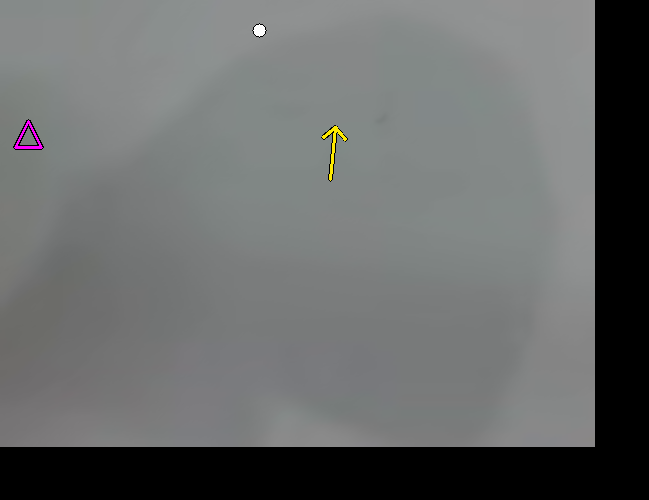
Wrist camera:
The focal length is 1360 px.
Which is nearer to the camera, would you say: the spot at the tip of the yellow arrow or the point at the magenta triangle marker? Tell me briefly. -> Looks like the spot at the tip of the yellow arrow.
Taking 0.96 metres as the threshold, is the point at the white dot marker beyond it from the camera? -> No
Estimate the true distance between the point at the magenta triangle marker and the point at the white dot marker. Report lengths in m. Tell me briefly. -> It's about 0.089 metres.
